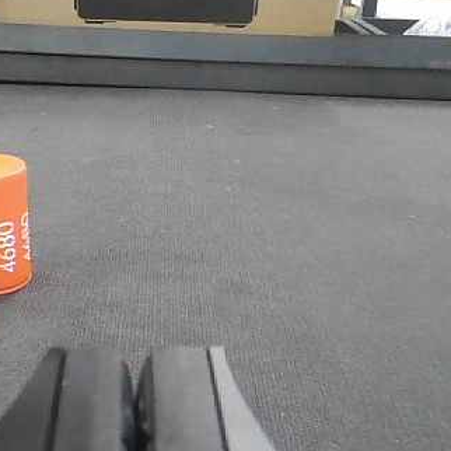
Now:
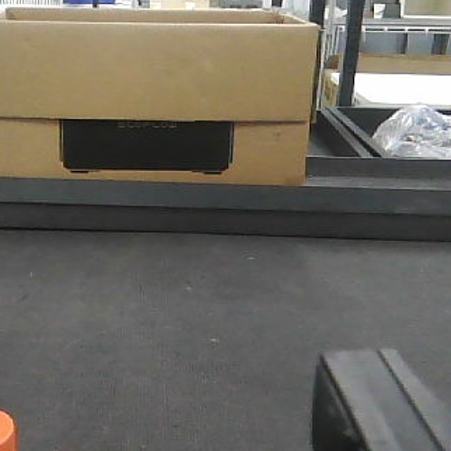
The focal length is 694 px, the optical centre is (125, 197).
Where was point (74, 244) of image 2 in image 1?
[88, 95]
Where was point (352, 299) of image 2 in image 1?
[383, 137]
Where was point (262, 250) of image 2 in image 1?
[286, 103]
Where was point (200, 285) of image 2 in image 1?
[222, 125]
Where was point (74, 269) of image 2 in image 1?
[88, 112]
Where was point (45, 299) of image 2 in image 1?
[57, 130]
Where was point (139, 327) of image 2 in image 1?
[157, 151]
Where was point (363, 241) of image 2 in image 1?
[393, 99]
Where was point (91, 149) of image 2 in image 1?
out of view
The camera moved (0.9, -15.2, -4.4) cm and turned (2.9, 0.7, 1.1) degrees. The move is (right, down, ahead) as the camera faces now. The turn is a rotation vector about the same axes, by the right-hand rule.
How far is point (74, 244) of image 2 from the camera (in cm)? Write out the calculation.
Same point in image 1: (88, 95)
Lens distortion: small
Without the rotation = (88, 95) rotated by (-2.9, -0.7, -1.1) degrees = (78, 131)
Parallax in y = 131 - 244 = -113 px
Pixels from centre = 131 - 197 = -66 px
Depth = (focal length × move down - pixels from centre × move ahead) / parallax = (694 × (-15.2) - (-66) × (-4.4)) / (-113) = (-10548.8 - 290.4) / (-113) = -10839.2 / (-113) = 95.9 cm
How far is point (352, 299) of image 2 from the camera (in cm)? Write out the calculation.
Same point in image 1: (383, 137)
Lens distortion: small
Without the rotation = (383, 137) rotated by (-2.9, -0.7, -1.1) degrees = (372, 168)
Parallax in y = 168 - 299 = -131 px
Pixels from centre = 168 - 197 = -29 px
Depth = (focal length × move down - pixels from centre × move ahead) / parallax = (694 × (-15.2) - (-29) × (-4.4)) / (-131) = (-10548.8 - 127.6) / (-131) = -10676.4 / (-131) = 81.5 cm
